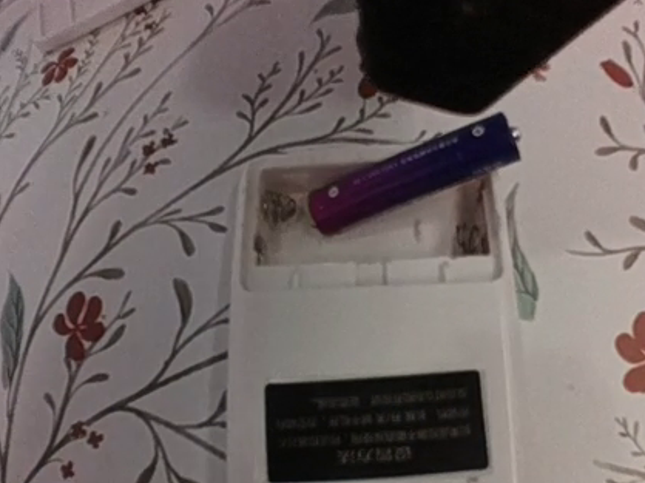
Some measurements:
Next: overall length of the purple battery at pixel (459, 156). I need it in centimetres.
4.3 centimetres
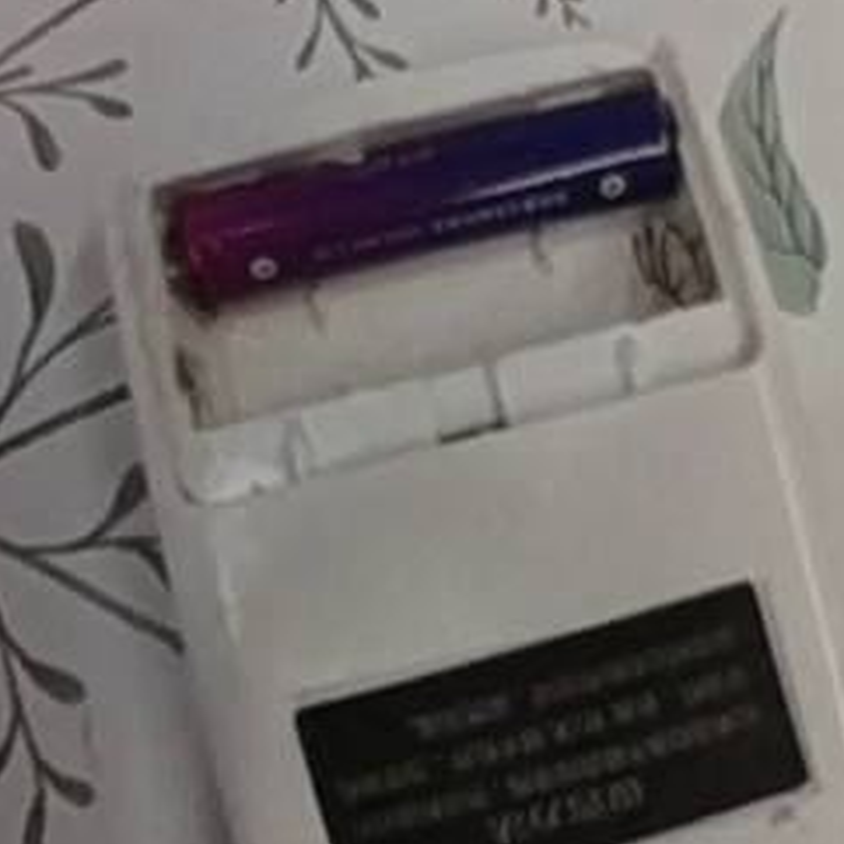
Next: overall length of the slim dark battery at pixel (443, 187). I need it in centimetres.
4.5 centimetres
